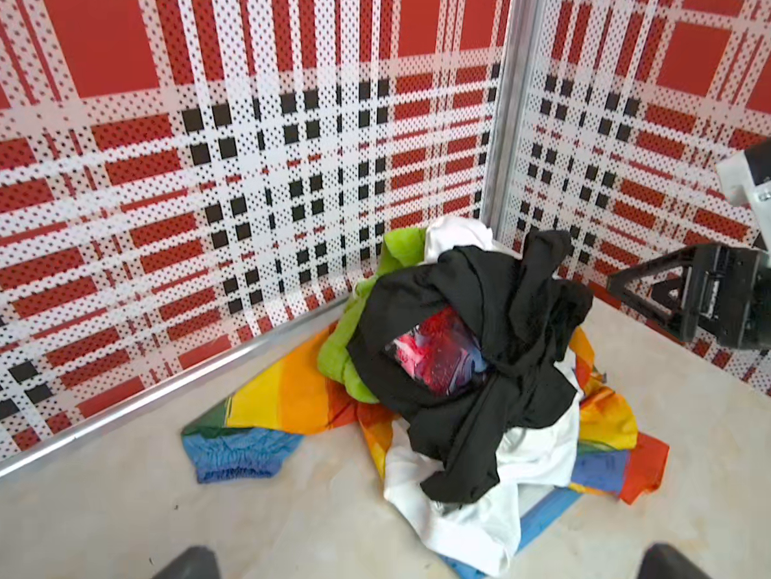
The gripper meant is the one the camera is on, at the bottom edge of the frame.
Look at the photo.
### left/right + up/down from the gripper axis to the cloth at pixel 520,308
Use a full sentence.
Aligning the claw with the cloth at pixel 520,308 in the tool frame takes 9.5 centimetres to the right and 9.1 centimetres down.

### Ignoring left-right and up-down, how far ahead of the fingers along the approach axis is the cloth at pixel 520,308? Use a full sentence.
Along the tool axis, the cloth at pixel 520,308 sits beyond the tool tip by 32.1 centimetres.

